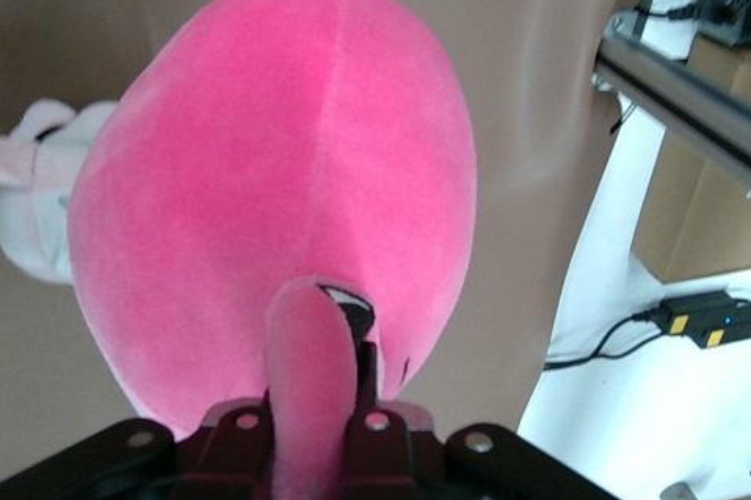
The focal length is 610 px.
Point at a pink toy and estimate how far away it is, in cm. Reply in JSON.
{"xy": [278, 181], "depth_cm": 16.4}
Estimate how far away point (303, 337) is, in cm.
12.5
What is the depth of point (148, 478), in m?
0.11
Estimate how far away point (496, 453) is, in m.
0.11
